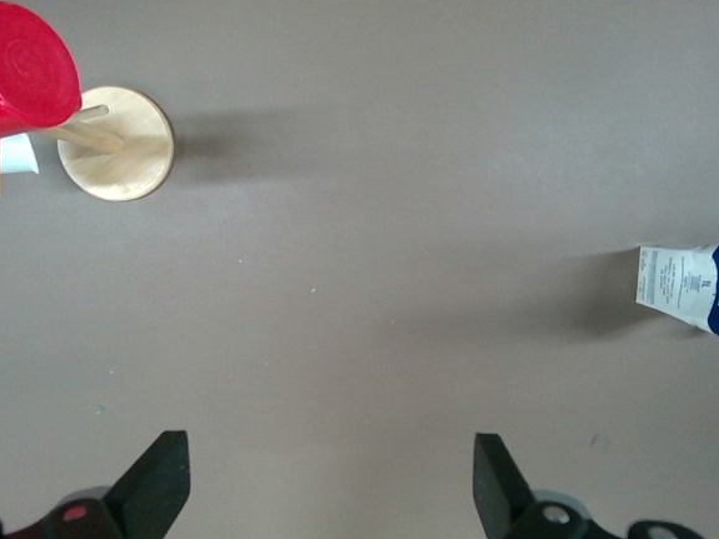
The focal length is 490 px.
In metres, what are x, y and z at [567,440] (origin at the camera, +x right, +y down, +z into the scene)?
(0.268, 0.222, 0.617)

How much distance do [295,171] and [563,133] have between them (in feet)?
1.04

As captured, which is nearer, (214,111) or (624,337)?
(214,111)

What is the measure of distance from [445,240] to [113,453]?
48.8cm

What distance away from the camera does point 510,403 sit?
0.61 metres

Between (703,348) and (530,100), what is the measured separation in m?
0.38

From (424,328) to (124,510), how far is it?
49.8 centimetres

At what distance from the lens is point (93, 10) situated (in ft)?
1.75

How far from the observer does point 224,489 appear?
23.93 inches

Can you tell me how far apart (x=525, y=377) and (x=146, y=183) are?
51.0 cm

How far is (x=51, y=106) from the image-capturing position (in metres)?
0.29

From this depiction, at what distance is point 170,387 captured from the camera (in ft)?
1.93

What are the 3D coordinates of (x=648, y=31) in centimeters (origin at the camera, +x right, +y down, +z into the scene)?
(33.5, -27.5, 56.1)

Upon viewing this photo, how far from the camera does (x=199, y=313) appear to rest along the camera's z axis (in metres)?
0.58

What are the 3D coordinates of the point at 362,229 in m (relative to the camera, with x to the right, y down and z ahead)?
(0.003, -0.047, 0.575)

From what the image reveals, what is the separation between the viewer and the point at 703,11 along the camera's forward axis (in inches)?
22.06

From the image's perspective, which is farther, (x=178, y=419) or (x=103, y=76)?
(x=178, y=419)

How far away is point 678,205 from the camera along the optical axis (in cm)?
58.6

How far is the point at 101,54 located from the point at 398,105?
33.5cm

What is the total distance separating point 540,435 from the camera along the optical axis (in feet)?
2.02

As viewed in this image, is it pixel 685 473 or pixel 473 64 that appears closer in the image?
pixel 473 64
